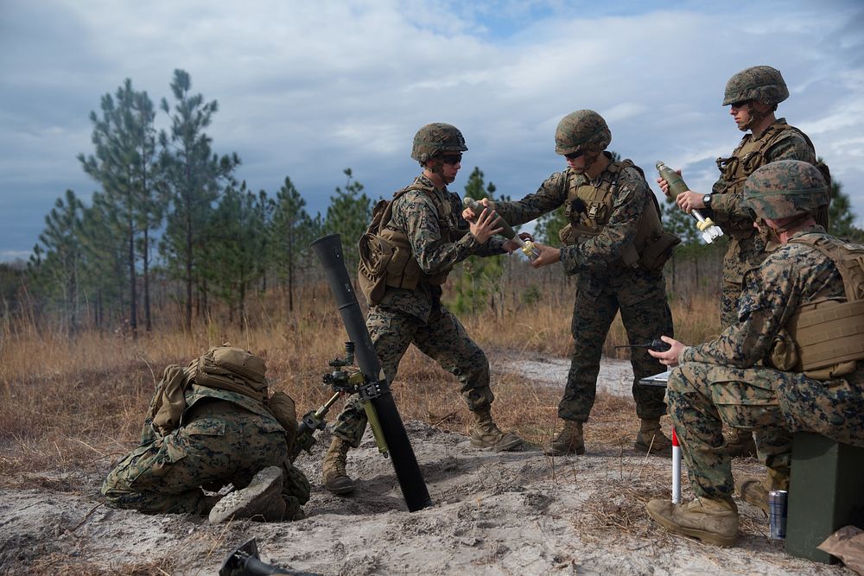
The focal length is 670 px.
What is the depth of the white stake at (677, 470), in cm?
306.8
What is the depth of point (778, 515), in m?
2.799
